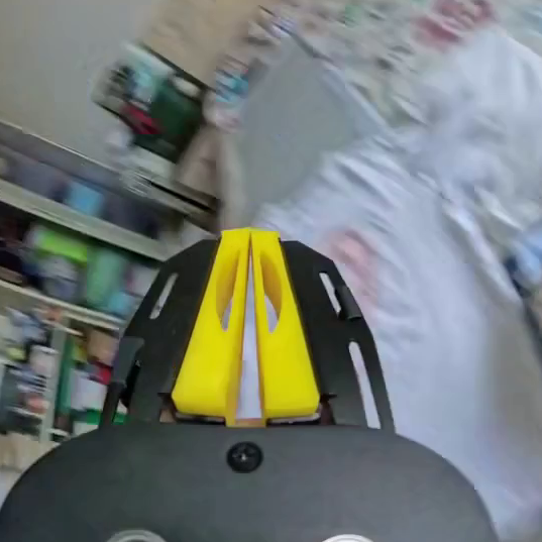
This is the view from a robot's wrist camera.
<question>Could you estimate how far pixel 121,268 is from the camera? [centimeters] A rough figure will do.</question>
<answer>Pixel 121,268 sits about 241 centimeters away.</answer>
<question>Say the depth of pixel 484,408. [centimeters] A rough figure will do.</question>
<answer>It's about 36 centimeters away.</answer>
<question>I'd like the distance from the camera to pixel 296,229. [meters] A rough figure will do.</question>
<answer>About 0.82 meters.</answer>
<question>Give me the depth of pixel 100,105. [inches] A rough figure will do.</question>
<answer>76 inches.</answer>
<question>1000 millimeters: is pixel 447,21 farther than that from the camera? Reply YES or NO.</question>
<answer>NO</answer>
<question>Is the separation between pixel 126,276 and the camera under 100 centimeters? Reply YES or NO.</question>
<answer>NO</answer>
